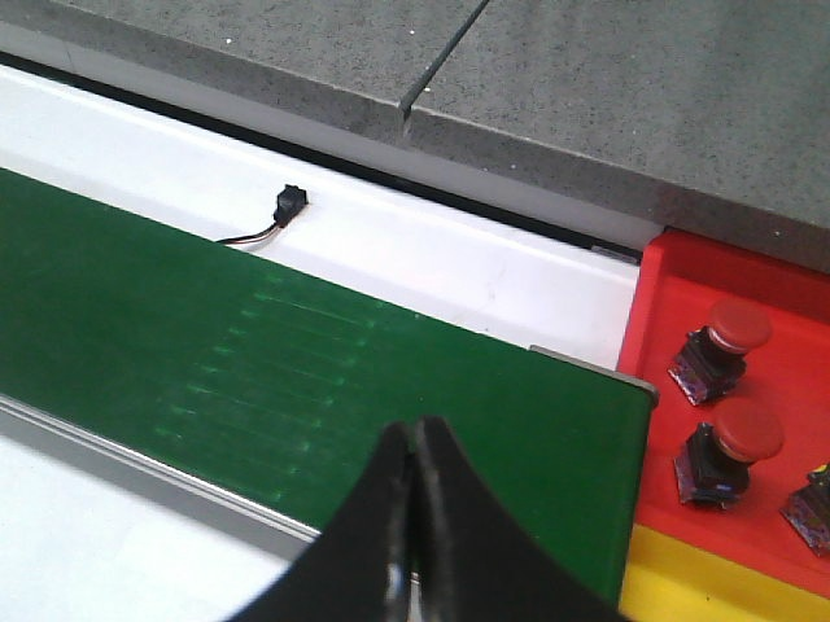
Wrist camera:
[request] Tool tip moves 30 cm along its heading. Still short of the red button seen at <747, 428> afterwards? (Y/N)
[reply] N
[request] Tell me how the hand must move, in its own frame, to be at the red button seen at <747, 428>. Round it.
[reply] 18 cm right; 12 cm down; 21 cm forward
